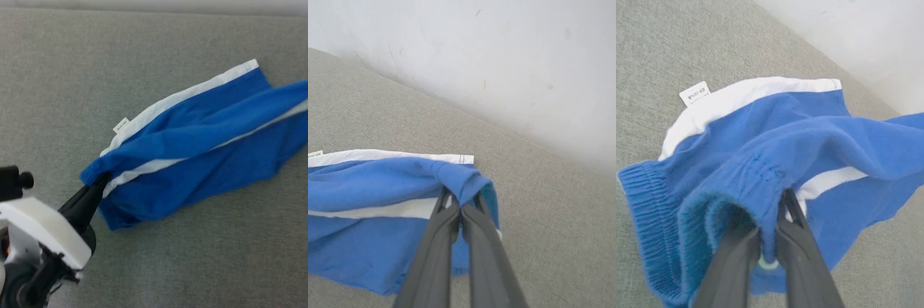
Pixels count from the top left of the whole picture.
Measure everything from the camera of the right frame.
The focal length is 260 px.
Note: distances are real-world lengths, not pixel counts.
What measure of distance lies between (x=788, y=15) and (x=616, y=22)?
1.211 ft

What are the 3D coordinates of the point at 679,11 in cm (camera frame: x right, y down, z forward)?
(-7.6, -12.0, 21.9)

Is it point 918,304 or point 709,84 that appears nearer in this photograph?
point 709,84

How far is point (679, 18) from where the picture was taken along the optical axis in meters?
0.217

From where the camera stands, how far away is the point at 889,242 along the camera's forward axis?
299 mm

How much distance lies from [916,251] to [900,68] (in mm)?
422

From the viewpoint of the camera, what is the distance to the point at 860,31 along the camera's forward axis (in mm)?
501

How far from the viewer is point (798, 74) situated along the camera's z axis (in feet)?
0.943

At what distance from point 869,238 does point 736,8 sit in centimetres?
27.5

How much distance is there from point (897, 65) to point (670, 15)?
20.67 inches

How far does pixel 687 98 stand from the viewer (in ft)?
0.636

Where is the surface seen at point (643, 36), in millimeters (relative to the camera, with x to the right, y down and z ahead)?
(-92, -85, 190)

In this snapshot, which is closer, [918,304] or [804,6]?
[918,304]

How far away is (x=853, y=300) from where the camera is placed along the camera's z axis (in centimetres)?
23.8

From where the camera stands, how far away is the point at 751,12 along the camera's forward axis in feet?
0.921

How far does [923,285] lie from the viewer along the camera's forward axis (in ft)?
1.064

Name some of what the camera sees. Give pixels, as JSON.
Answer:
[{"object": "gathered elastic waistband", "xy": [651, 206]}]

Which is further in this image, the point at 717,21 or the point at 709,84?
the point at 717,21
